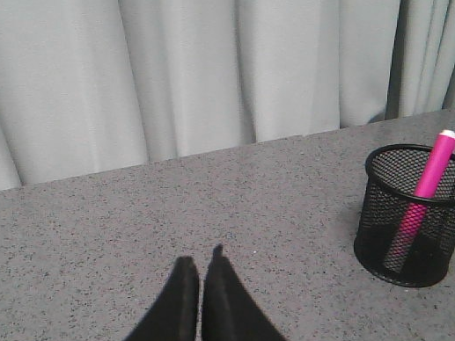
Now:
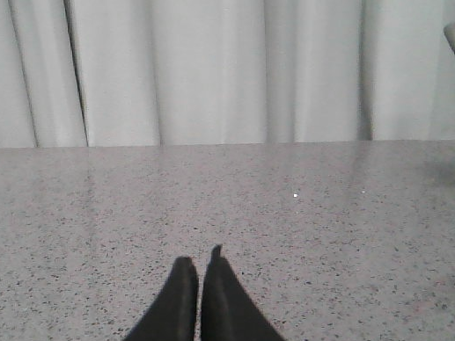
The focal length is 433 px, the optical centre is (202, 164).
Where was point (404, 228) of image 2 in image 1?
[299, 316]
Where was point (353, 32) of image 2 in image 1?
[228, 33]
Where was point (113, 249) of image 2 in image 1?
out of view
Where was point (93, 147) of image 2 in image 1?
out of view
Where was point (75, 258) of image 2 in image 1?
out of view
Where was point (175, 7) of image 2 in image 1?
[3, 19]
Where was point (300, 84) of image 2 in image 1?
[176, 98]
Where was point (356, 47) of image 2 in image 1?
[233, 47]
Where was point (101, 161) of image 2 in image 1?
out of view
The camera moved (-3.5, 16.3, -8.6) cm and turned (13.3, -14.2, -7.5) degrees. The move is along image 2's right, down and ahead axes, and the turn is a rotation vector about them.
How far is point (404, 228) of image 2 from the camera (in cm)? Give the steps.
Match in image 1: (299, 316)
Lens distortion: small
Corrected for the turn = (299, 316) rotated by (-13.3, 14.2, 7.5) degrees = (409, 486)
Shift in y = 486 - 228 = 258 px
Pixels from centre = 486 - 164 = 322 px
Depth = (focal length * move down - pixels from centre * move ahead) / shift = (433 * 16.3 - 322 * (-8.6)) / 258 = (7057.9 - (-2769.2)) / 258 = 9827.1 / 258 = 38.1 cm
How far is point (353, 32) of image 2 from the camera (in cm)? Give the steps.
Match in image 1: (228, 33)
Lens distortion: small
Corrected for the turn = (228, 33) rotated by (-13.3, 14.2, 7.5) degrees = (347, 145)
Shift in y = 145 - 32 = 113 px
Pixels from centre = 145 - 164 = -19 px
Depth = (focal length * move down - pixels from centre * move ahead) / shift = (433 * 16.3 - (-19) * (-8.6)) / 113 = (7057.9 - 163.4) / 113 = 6894.5 / 113 = 61.0 cm
